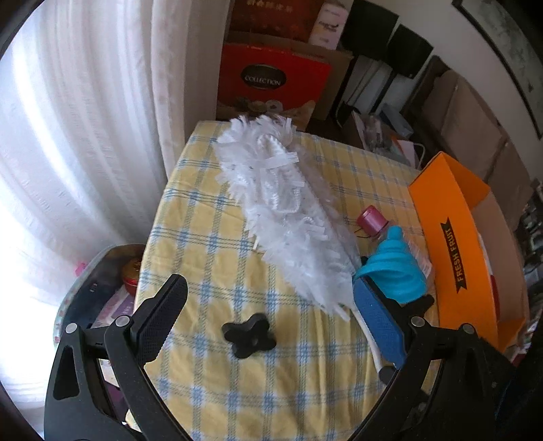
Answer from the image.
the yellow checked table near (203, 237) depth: 18.8 cm
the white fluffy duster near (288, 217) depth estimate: 15.5 cm
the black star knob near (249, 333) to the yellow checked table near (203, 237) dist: 9.7 cm
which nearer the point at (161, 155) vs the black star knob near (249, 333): The black star knob near (249, 333)
